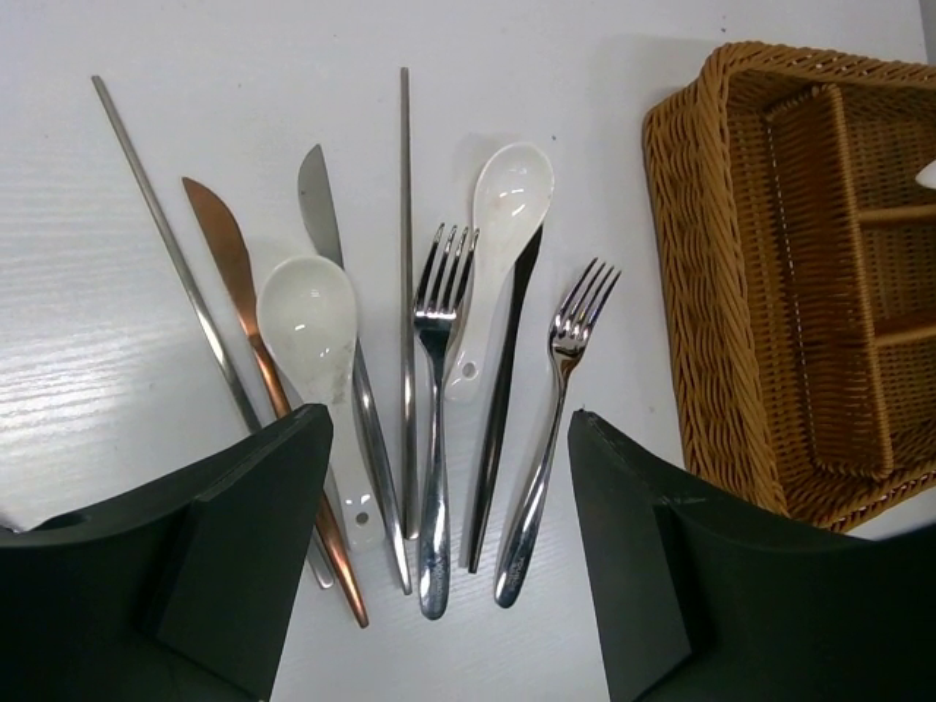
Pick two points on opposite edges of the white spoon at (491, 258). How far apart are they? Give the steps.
Actual span: about 13.5 cm
Edge pixels: (446, 396), (530, 143)
Apparent span = sqrt((530 - 446)^2 + (396 - 143)^2) = 267 px
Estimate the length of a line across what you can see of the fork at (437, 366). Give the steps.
Actual span: about 17.7 cm
Edge pixels: (419, 595), (448, 236)
Apparent span = sqrt((448 - 419)^2 + (595 - 236)^2) = 360 px
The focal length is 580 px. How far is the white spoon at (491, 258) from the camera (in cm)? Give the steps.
Distance = focal length * actual span / apparent span = 580 * 13.5 / 267 = 29.3 cm
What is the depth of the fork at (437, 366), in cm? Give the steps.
Distance = focal length * actual span / apparent span = 580 * 17.7 / 360 = 28.5 cm
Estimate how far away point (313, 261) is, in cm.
23.8
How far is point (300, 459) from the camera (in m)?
0.13
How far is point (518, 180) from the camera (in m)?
0.30
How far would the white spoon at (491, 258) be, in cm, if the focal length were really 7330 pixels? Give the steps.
Distance = focal length * actual span / apparent span = 7330 * 13.5 / 267 = 370.6 cm
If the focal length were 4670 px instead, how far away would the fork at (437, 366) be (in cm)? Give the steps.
Distance = focal length * actual span / apparent span = 4670 * 17.7 / 360 = 229.6 cm
